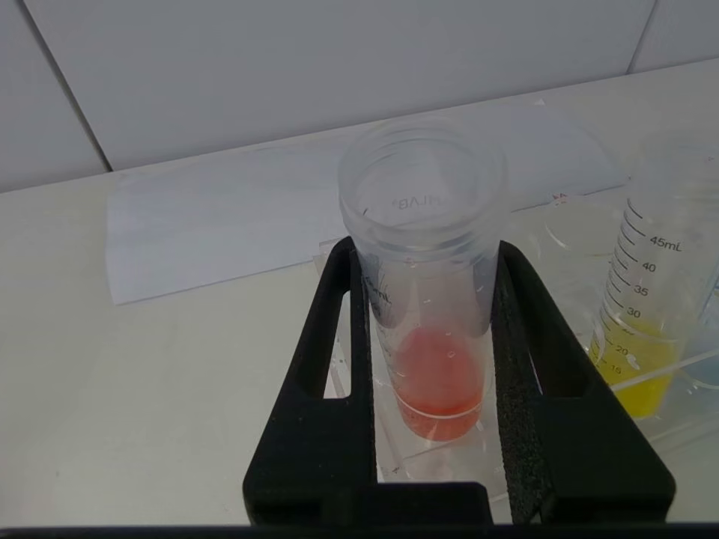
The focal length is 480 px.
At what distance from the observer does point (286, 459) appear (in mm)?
70

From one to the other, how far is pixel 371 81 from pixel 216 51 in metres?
0.10

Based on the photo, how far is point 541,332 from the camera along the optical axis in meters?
0.09

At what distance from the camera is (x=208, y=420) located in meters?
0.21

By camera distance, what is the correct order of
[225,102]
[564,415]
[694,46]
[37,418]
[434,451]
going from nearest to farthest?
[564,415] < [434,451] < [37,418] < [225,102] < [694,46]

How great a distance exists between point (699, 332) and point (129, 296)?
0.28 meters

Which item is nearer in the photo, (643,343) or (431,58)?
(643,343)

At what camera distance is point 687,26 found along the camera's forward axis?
356mm

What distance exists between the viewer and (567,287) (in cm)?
24.2

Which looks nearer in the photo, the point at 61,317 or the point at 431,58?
the point at 61,317

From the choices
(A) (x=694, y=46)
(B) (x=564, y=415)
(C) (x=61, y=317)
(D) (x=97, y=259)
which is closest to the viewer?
(B) (x=564, y=415)

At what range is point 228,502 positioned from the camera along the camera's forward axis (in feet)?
0.62

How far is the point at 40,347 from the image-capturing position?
0.780ft

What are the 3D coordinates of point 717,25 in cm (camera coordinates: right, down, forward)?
(28.4, -19.3, 36.2)

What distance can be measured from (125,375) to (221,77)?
0.18 meters

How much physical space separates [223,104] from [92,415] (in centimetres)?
19.5

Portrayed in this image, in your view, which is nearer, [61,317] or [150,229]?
[61,317]

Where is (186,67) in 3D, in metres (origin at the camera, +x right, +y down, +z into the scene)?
(-0.101, -0.119, 0.288)

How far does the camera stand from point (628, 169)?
0.984 ft

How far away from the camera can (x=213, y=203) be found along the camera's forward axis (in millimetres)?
294

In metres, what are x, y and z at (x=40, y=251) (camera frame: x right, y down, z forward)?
(-0.177, -0.010, 0.277)

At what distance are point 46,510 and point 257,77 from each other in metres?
0.25

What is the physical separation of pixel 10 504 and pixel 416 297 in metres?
0.19
